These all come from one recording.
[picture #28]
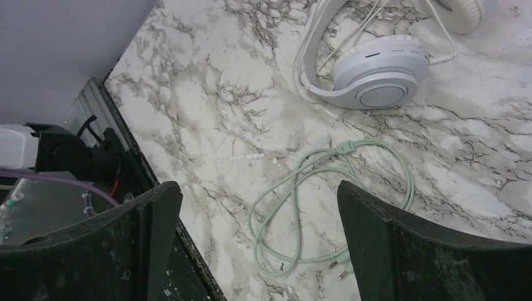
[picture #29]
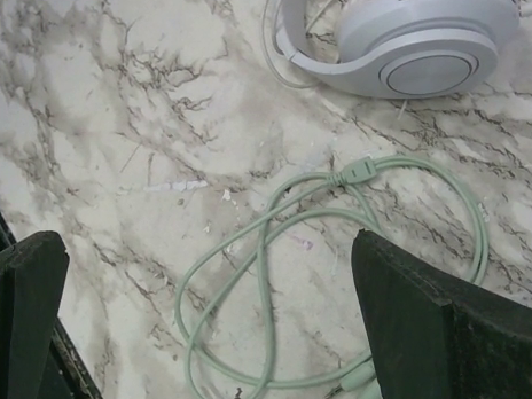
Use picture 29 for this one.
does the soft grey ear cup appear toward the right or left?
Right
